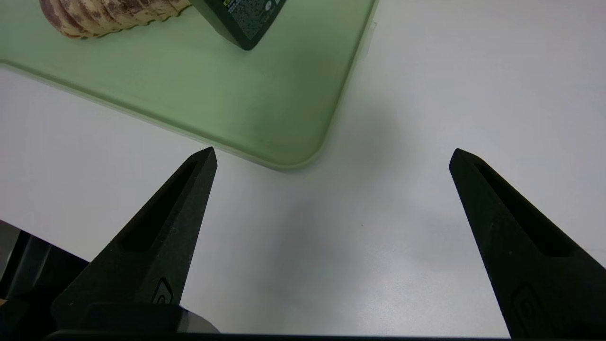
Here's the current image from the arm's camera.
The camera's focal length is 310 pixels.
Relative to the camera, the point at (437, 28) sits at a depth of 24.5cm.
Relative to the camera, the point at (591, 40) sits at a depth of 22.8cm.
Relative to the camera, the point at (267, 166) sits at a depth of 25.9cm.
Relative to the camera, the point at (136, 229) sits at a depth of 7.5cm.
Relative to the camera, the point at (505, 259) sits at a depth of 8.1cm.
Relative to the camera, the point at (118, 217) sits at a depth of 27.8cm.
